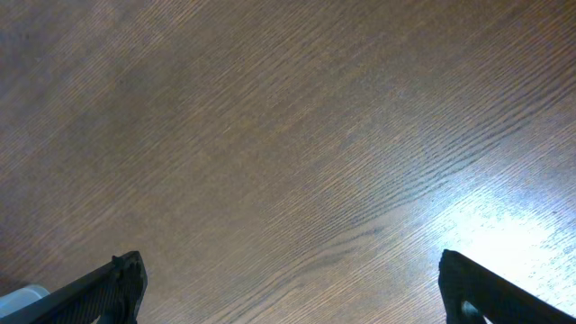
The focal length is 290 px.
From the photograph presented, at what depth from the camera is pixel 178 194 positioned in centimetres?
29.4

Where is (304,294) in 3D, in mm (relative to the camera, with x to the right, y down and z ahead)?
(19, 135, 294)

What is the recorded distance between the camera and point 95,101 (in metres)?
0.291

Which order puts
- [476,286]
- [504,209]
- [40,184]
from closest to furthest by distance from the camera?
[476,286] < [504,209] < [40,184]

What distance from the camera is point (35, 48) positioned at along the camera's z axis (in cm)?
29.1

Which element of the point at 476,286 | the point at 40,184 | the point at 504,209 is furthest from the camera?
the point at 40,184

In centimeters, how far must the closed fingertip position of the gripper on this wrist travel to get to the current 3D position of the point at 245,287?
22.8

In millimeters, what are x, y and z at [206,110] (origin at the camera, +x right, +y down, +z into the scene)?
(-77, -49, 284)

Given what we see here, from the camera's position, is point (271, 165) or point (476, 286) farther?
point (271, 165)

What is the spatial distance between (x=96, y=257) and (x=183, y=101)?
190 millimetres

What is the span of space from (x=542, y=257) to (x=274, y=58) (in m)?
0.316

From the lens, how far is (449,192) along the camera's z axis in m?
0.275

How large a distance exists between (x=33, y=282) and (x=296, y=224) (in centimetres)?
29.3

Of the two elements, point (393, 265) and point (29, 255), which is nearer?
point (393, 265)

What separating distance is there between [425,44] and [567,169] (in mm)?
174

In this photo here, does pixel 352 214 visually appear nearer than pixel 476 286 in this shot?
No

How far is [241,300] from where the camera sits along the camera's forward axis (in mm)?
299

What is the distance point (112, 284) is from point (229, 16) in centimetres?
26.0

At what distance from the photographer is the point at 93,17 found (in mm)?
284

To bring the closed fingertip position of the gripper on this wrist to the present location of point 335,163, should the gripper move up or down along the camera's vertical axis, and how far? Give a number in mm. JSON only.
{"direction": "up", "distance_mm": 32}

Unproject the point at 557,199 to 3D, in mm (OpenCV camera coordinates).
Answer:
(253, 36, 269)

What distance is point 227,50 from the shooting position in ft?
0.911

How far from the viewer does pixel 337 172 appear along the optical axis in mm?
281

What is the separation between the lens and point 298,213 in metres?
0.287

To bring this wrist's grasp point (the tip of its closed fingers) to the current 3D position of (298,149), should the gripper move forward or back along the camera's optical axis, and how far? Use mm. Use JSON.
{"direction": "forward", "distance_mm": 187}

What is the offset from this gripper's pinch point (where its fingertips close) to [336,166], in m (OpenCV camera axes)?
(0.049, -0.030, 0.186)

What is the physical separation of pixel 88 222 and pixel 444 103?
37.4cm
